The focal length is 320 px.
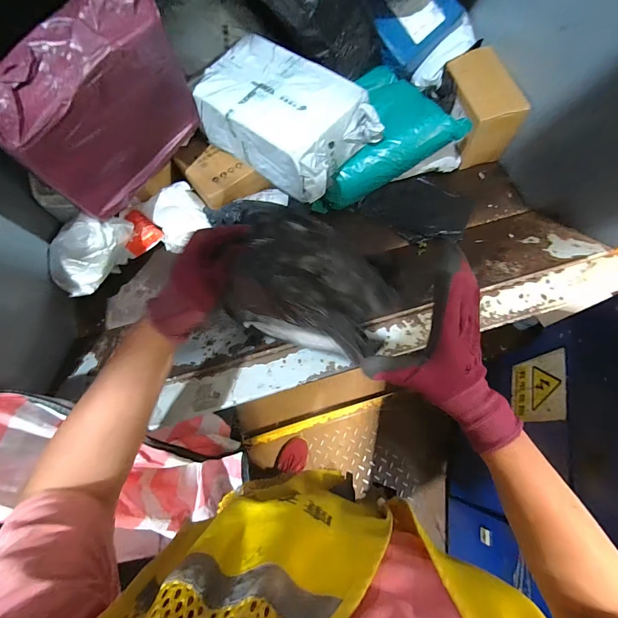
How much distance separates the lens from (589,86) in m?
0.544

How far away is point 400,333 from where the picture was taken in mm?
524

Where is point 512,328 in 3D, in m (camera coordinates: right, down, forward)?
(0.806, 0.079, 1.286)

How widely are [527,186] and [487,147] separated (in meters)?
0.122

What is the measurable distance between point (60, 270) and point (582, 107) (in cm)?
98.4

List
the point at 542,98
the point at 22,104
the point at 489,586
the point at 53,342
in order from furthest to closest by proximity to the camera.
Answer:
the point at 542,98 → the point at 53,342 → the point at 22,104 → the point at 489,586

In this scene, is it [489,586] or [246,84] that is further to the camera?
[246,84]

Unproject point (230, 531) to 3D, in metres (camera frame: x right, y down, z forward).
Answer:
(-0.059, 0.167, 0.243)

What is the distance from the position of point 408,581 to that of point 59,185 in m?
0.637

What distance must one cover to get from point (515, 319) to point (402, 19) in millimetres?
632

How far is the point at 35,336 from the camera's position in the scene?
525 millimetres

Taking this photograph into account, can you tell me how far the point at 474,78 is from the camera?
2.164 feet

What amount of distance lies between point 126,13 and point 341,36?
1.198ft

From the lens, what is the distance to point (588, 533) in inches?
11.19

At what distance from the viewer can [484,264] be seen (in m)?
0.590

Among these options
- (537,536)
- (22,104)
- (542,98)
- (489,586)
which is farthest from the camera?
(542,98)

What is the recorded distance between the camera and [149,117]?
539 millimetres

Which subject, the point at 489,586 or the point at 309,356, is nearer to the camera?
the point at 489,586

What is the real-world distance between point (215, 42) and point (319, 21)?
0.239 m

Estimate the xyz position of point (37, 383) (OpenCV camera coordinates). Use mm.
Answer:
(-452, 124, 541)

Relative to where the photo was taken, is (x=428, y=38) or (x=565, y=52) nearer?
(x=565, y=52)

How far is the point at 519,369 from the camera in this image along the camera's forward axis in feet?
2.696

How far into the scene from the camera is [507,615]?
0.712 feet
